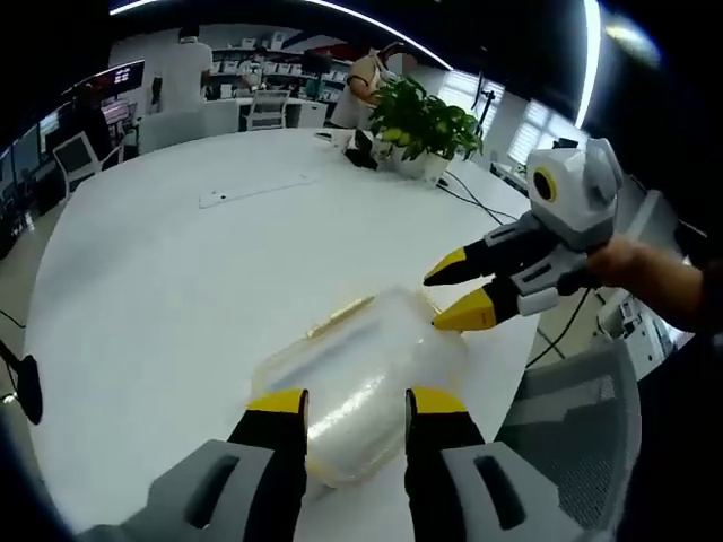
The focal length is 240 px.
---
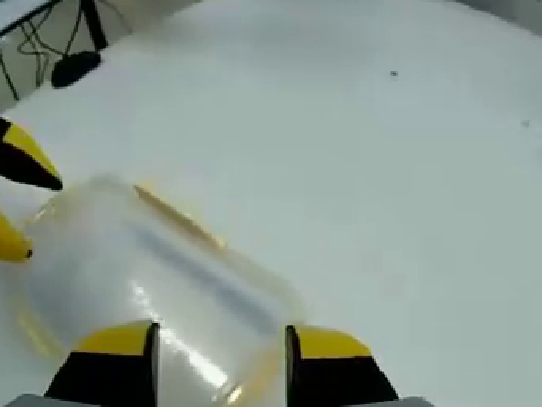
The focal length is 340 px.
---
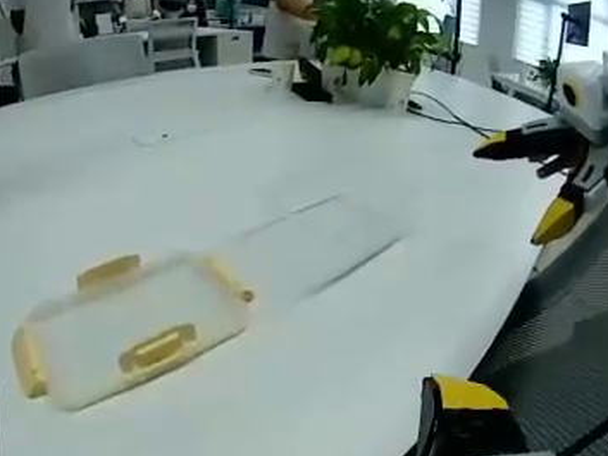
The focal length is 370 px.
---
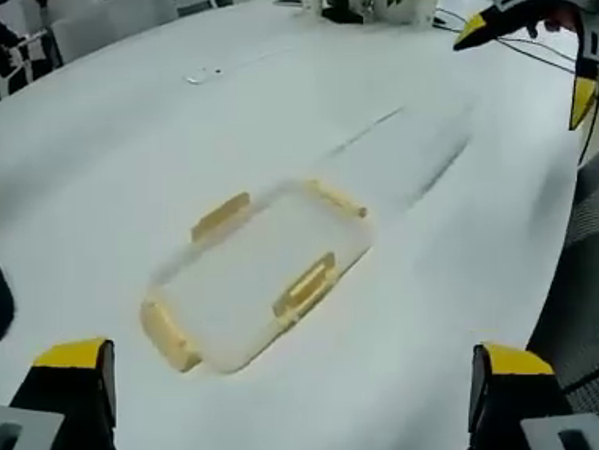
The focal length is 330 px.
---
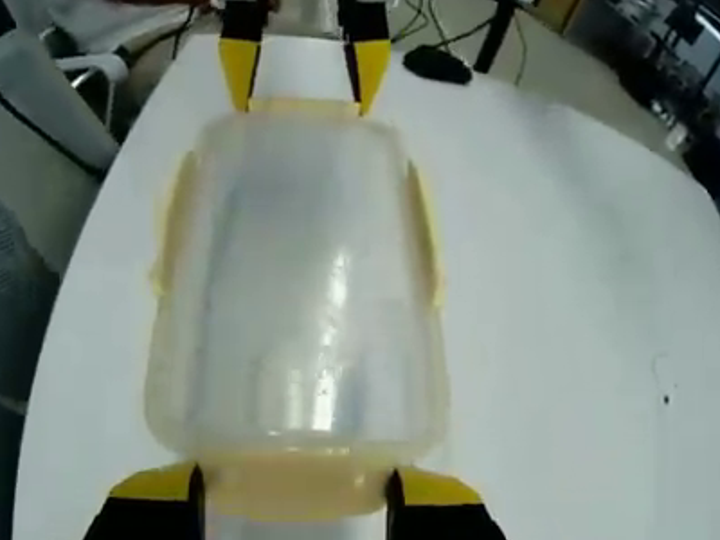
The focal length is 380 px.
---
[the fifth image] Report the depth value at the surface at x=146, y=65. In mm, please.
~575 mm.
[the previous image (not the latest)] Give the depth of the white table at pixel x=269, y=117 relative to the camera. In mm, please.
~423 mm.
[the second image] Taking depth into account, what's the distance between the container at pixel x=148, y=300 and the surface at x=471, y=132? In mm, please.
~377 mm.
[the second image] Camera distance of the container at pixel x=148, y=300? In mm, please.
~225 mm.
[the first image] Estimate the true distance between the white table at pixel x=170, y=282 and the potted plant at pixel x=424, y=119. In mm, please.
~711 mm.
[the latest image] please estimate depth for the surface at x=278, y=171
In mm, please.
~191 mm.
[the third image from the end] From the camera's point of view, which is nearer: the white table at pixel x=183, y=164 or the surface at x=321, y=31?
The white table at pixel x=183, y=164.
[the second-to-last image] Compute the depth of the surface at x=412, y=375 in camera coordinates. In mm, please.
~201 mm.
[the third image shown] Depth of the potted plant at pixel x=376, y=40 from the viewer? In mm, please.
~798 mm.
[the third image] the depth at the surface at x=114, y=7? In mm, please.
~4008 mm.
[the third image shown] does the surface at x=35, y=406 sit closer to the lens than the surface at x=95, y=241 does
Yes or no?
Yes.
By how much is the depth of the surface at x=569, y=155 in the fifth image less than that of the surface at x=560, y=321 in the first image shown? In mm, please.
1418 mm.
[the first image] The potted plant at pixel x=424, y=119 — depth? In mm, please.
~558 mm.
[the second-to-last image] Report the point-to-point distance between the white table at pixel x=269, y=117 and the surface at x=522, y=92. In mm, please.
~479 mm.
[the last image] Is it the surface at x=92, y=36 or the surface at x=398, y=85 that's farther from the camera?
The surface at x=92, y=36.
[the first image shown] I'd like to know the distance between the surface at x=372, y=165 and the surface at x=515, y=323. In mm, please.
~603 mm.
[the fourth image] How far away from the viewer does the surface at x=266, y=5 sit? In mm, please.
~971 mm.
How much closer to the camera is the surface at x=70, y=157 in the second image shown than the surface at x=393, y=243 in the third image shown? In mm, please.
86 mm.
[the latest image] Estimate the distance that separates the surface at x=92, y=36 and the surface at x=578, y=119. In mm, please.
~978 mm.
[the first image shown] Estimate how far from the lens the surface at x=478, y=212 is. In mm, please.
~674 mm.
